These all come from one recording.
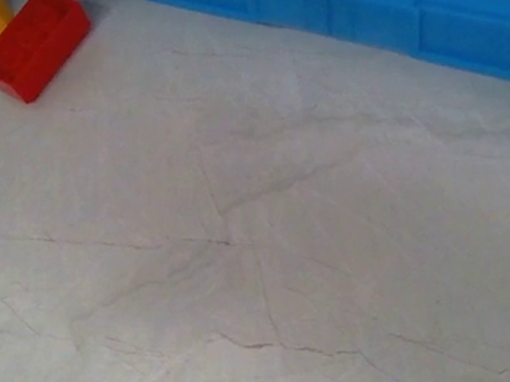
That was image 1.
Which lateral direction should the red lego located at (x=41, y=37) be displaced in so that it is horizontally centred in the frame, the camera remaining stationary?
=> right
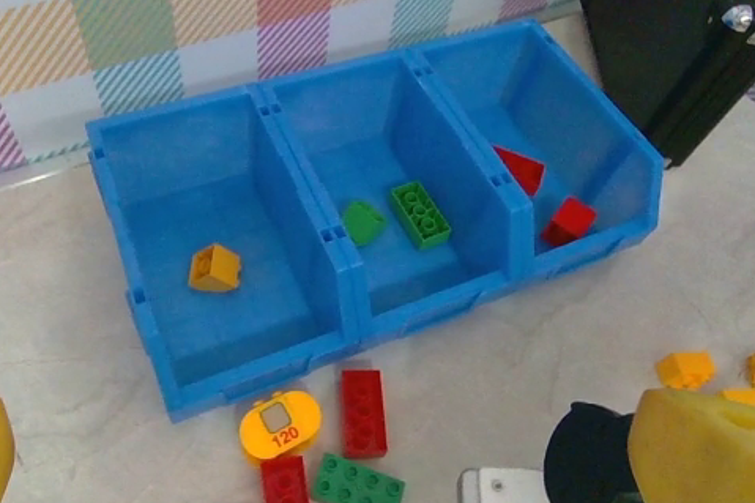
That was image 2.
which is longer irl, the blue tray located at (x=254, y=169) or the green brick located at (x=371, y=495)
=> blue tray
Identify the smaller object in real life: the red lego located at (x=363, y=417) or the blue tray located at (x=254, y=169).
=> red lego
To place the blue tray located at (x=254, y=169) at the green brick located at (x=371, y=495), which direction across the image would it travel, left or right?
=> right
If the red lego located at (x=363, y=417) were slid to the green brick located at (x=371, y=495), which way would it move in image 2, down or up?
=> down
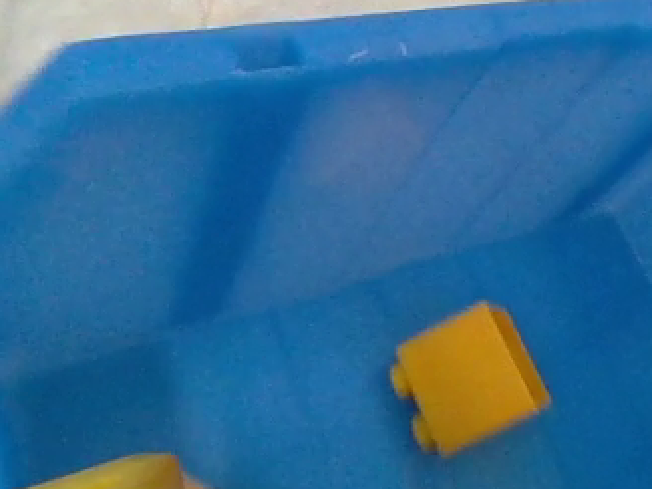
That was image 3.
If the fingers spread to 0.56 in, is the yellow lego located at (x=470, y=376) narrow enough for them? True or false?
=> False.
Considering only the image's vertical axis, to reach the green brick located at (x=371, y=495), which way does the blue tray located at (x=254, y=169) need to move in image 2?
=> down
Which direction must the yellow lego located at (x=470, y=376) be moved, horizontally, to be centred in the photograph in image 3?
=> left
